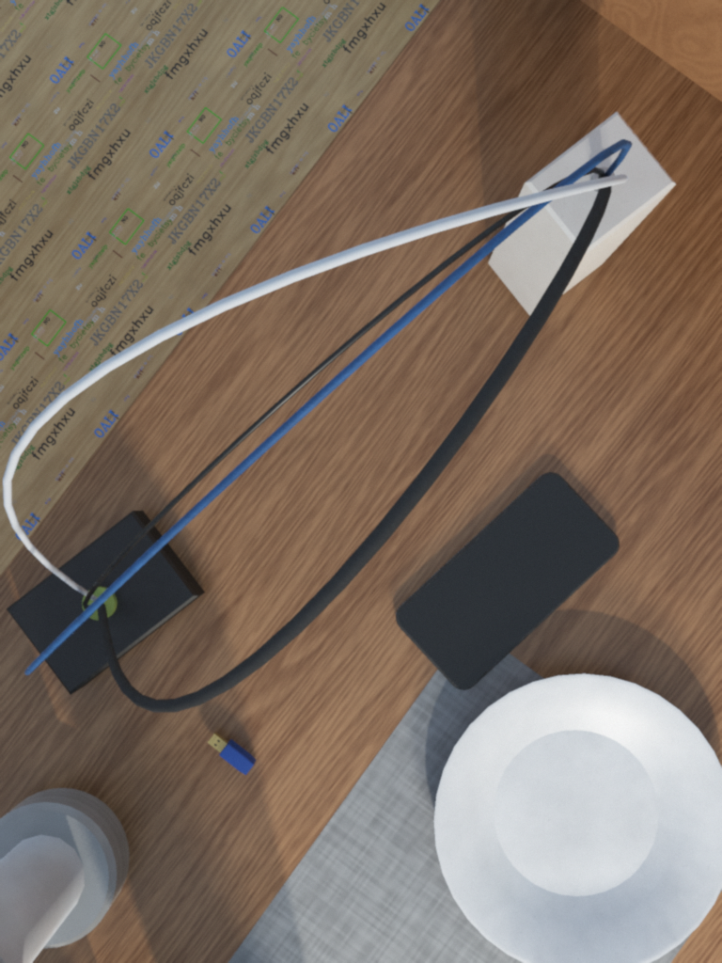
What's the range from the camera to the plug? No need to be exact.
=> Close to 55 cm.
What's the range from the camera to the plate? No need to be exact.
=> Close to 55 cm.
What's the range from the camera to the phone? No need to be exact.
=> Close to 55 cm.
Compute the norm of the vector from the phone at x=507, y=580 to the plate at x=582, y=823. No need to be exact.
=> It comes to 18 cm.
